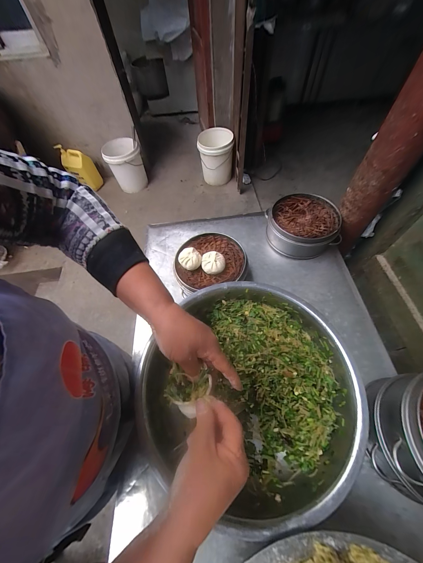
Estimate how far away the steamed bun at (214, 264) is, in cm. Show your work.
Opposite edges: (201, 263), (225, 263)
Actual size ~ 6.3 cm
Apparent size = 225 - 201 = 24 px
Focal length ~ 220 px
Distance from the camera = focal length * actual size / apparent size = 220 * 6.3 / 24 = 57.8 cm
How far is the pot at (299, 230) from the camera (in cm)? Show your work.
Opposite edges: (266, 226), (341, 226)
Actual size ~ 22.5 cm
Apparent size = 341 - 266 = 75 px
Distance from the camera = focal length * actual size / apparent size = 220 * 22.5 / 75 = 66.0 cm
